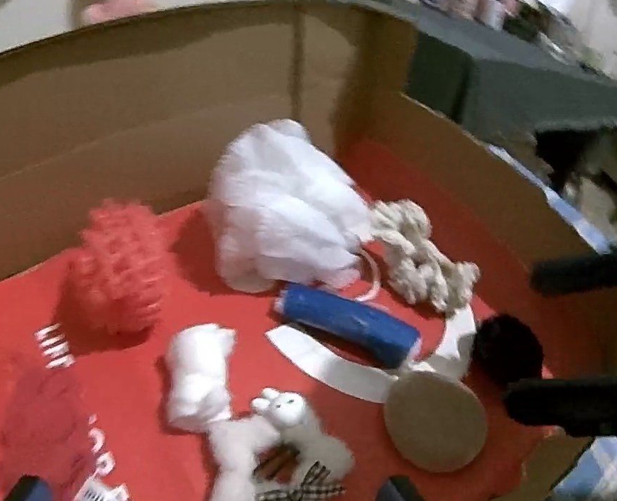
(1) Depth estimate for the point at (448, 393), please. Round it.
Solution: 20 cm, roughly.
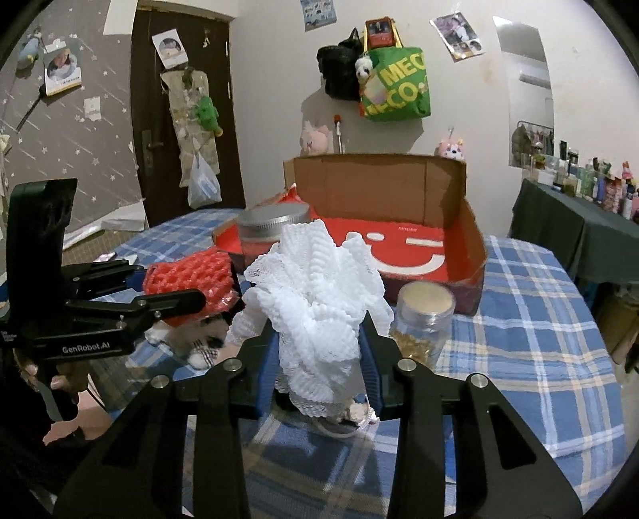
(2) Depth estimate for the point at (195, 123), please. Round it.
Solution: 121 cm, roughly.
